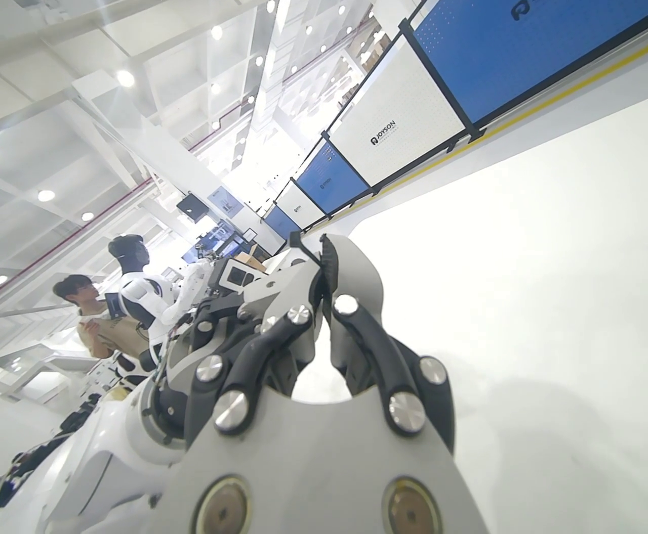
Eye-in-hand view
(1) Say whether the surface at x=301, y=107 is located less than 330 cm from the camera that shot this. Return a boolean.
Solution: false
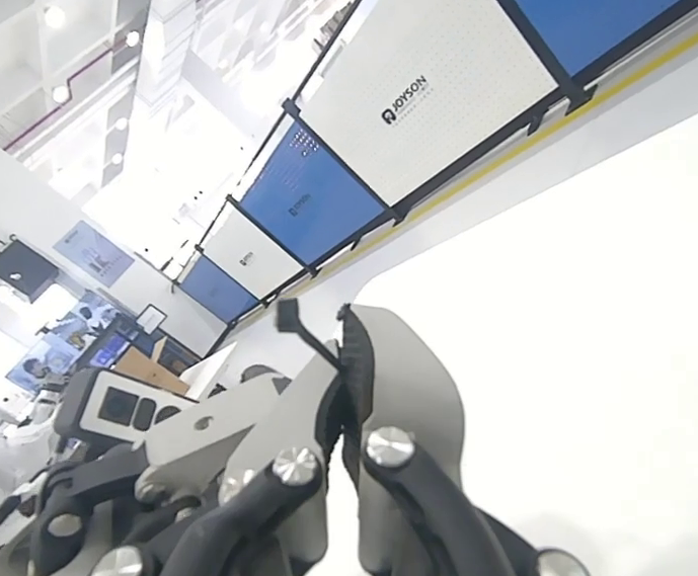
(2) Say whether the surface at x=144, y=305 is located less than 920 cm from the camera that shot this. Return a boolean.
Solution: true
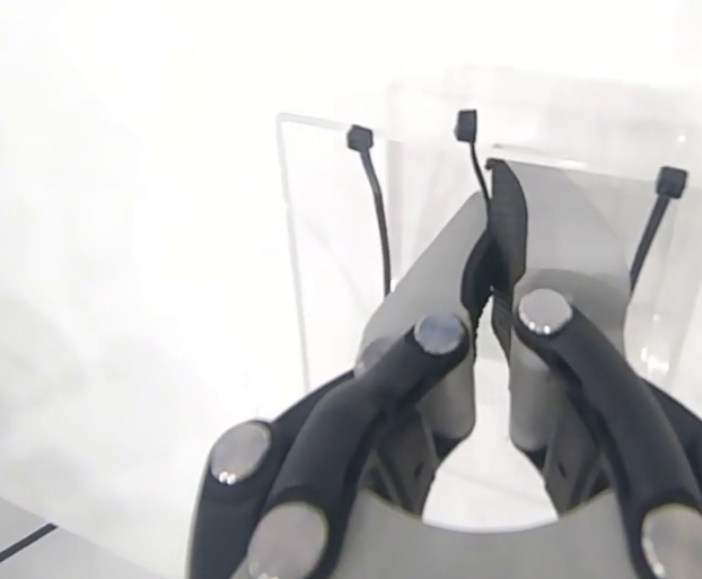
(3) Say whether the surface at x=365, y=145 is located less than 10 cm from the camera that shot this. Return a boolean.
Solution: false
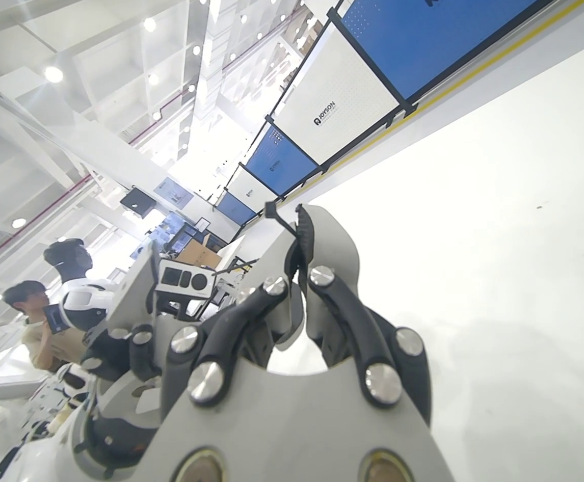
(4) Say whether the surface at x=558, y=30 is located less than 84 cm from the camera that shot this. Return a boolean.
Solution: false
